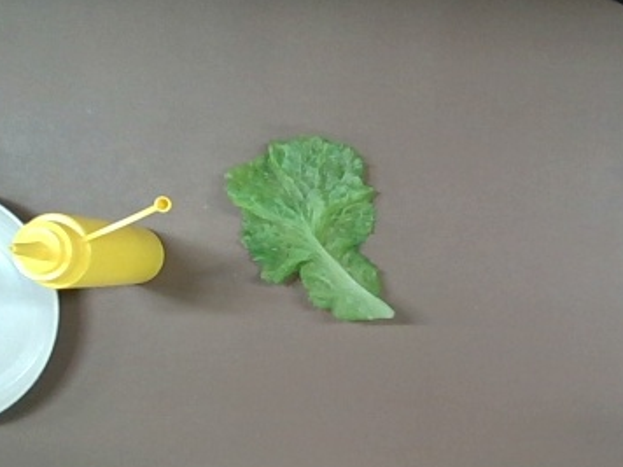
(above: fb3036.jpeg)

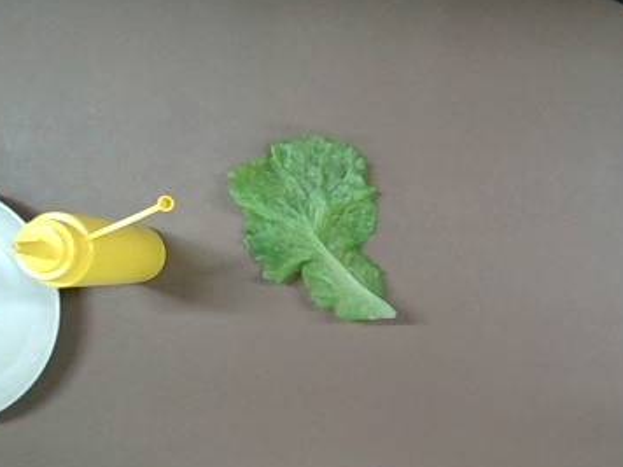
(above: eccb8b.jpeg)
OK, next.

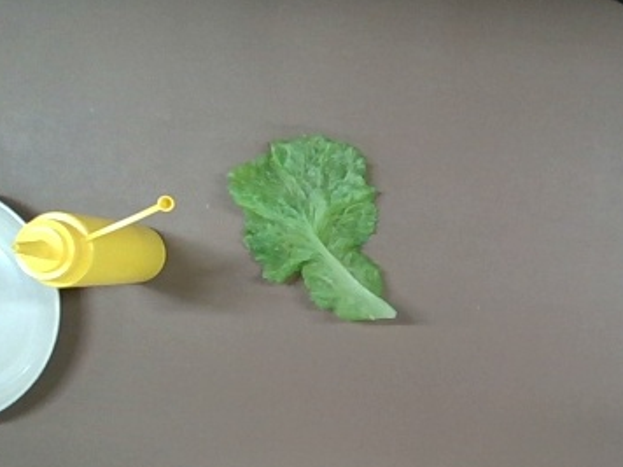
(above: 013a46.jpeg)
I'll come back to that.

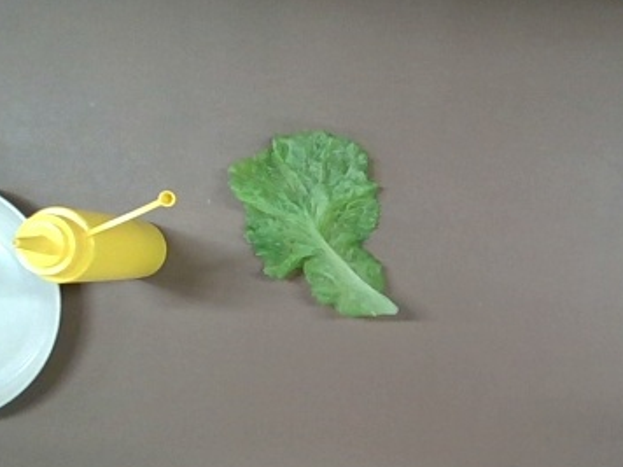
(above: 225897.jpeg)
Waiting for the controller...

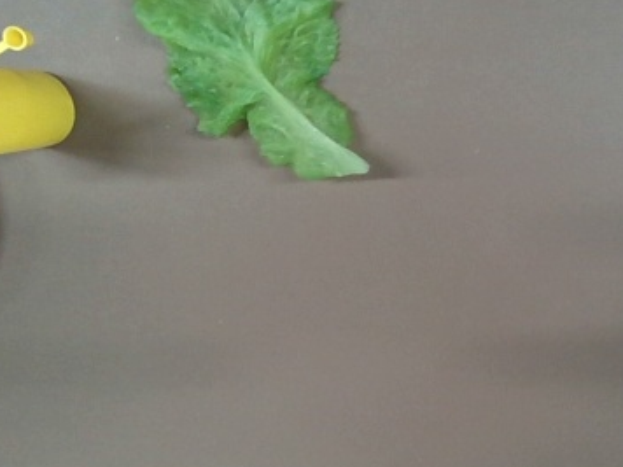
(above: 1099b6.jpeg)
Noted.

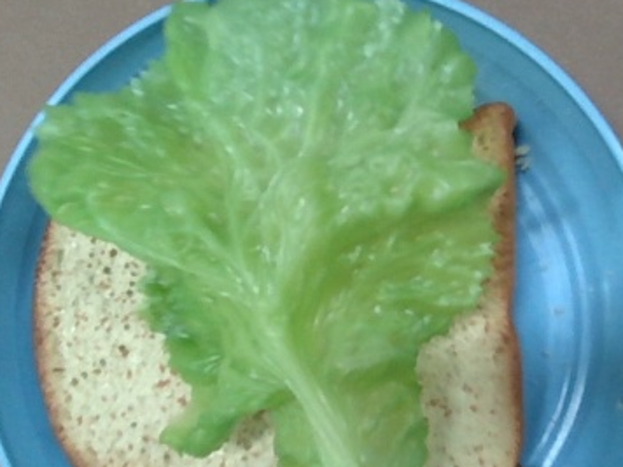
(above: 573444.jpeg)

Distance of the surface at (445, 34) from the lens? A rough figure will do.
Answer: 17 centimeters.
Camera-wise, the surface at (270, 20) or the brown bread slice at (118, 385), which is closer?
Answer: The surface at (270, 20).
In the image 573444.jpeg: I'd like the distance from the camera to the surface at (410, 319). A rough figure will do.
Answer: 17 centimeters.
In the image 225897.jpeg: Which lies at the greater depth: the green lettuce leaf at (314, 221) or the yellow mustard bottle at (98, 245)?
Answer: The green lettuce leaf.
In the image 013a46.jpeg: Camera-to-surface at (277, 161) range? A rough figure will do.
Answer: 56 centimeters.
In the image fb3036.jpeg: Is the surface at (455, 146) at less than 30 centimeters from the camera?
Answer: No.
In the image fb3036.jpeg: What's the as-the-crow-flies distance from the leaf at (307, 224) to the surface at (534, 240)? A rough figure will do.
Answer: 19 centimeters.
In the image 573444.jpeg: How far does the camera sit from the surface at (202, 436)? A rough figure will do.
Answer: 17 centimeters.
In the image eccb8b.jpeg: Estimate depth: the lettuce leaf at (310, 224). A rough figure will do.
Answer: 55 centimeters.
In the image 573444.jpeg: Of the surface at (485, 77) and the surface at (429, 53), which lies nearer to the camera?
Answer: The surface at (429, 53).
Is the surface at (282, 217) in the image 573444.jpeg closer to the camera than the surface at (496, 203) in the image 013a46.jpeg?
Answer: Yes.
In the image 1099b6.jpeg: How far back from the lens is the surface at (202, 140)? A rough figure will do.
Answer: 47 centimeters.
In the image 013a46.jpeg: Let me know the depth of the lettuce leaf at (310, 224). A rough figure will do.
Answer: 55 centimeters.
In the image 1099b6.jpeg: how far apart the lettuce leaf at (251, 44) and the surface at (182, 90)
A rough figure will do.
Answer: 6 centimeters.
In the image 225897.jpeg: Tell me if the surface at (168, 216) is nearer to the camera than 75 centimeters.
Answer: Yes.
